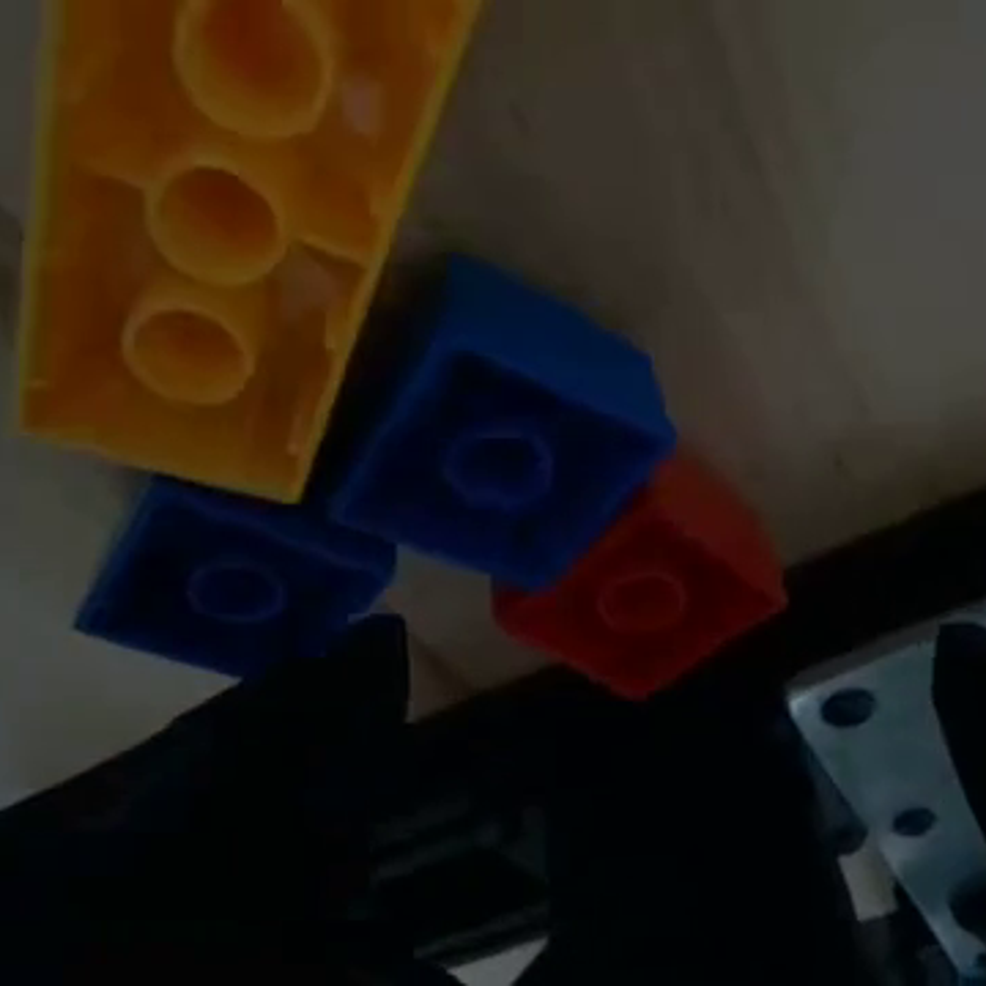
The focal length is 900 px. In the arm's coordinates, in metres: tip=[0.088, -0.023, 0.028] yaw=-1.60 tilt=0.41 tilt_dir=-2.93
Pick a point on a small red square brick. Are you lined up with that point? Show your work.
Small red square brick: at (672, 587)
Going straight down, the gripper lands at: (659, 535)
Offset right in the image: about 0.002 m
Offset up in the image: about -0.011 m
Image right, in the arm's axes = (cos(yaw), sin(yaw)) = (cos(-1.60), sin(-1.60)) = (-0.029, -1.000)
Image up, in the arm's axes = (-sin(yaw), cos(yaw)) = (1.000, -0.029)
Move = offset right * image right + offset up * image up = 0.002 * (-0.029, -1.000) + (-0.011) * (1.000, -0.029) = (-0.011, -0.002) m
New position = tip + move = (0.088, -0.023) + (-0.011, -0.002) = (0.077, -0.025) m
Distance to move = sqrt((-0.011)^2 + (-0.002)^2) = 0.011 m
Lined up (within 0.02 m)? 0.011 < 0.02, so yes
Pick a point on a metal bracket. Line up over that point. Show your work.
Metal bracket: at (858, 699)
Going straight down, the gripper lands at: (659, 535)
Offset right in the image: about 0.038 m
Offset up in the image: about -0.047 m
Image right, in the arm's axes = (cos(yaw), sin(yaw)) = (cos(-1.60), sin(-1.60)) = (-0.029, -1.000)
Image up, in the arm's axes = (-sin(yaw), cos(yaw)) = (1.000, -0.029)
Move = offset right * image right + offset up * image up = 0.038 * (-0.029, -1.000) + (-0.047) * (1.000, -0.029) = (-0.048, -0.037) m
New position = tip + move = (0.088, -0.023) + (-0.048, -0.037) = (0.040, -0.060) m
Distance to move = sqrt((-0.048)^2 + (-0.037)^2) = 0.061 m
Lined up before the move (within 0.02 m)? 0.061 >= 0.02, so no
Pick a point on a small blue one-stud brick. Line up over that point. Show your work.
Small blue one-stud brick: at (519, 436)
Going straight down, the gripper lands at: (659, 535)
Offset right in the image: about -0.019 m
Offset up in the image: about 0.019 m
Image right, in the arm's axes = (cos(yaw), sin(yaw)) = (cos(-1.60), sin(-1.60)) = (-0.029, -1.000)
Image up, in the arm's axes = (-sin(yaw), cos(yaw)) = (1.000, -0.029)
Move = offset right * image right + offset up * image up = -0.019 * (-0.029, -1.000) + 0.019 * (1.000, -0.029) = (0.020, 0.018) m
New position = tip + move = (0.088, -0.023) + (0.020, 0.018) = (0.108, -0.005) m
Distance to move = sqrt(0.020^2 + 0.018^2) = 0.027 m
Lined up before the move (within 0.02 m)? 0.027 >= 0.02, so no
